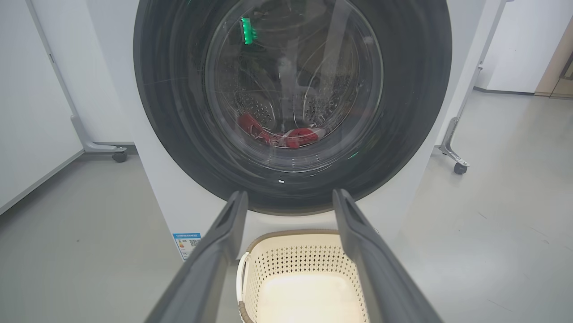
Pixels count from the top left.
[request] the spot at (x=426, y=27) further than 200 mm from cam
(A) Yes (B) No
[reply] (A)
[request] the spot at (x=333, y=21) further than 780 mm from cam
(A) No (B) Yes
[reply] (A)
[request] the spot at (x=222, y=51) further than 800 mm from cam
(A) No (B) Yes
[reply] (A)
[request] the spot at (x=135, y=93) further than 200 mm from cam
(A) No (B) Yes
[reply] (B)
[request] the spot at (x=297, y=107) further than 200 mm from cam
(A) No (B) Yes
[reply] (B)
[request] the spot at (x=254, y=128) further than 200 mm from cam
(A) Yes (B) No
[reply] (A)
